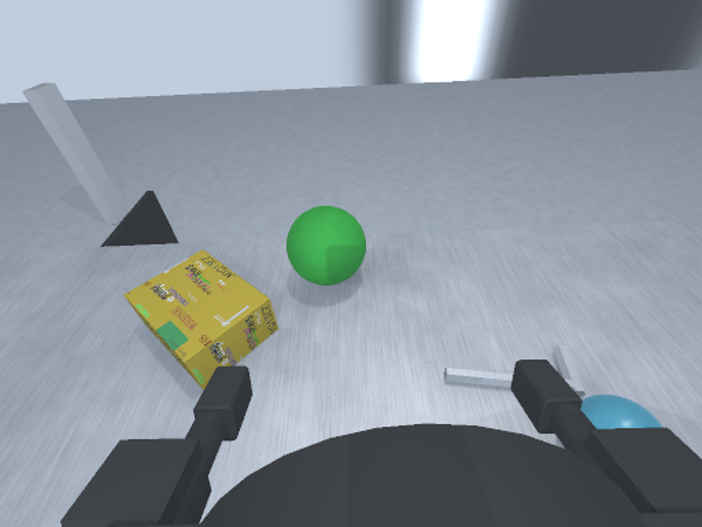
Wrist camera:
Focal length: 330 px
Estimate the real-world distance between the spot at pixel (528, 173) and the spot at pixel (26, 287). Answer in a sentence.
The segment joining the spot at pixel (528, 173) and the spot at pixel (26, 287) has a length of 259.9 cm.

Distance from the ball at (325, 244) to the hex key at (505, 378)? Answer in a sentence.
Between the hex key at (505, 378) and the ball at (325, 244), the distance is 15.1 cm.

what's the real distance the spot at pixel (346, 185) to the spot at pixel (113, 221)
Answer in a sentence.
The vector from the spot at pixel (346, 185) to the spot at pixel (113, 221) has a length of 146.2 cm.

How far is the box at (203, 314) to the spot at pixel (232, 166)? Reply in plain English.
Straight-line distance, the box at (203, 314) to the spot at pixel (232, 166): 259.8 cm.

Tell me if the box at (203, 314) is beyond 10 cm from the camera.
Yes.

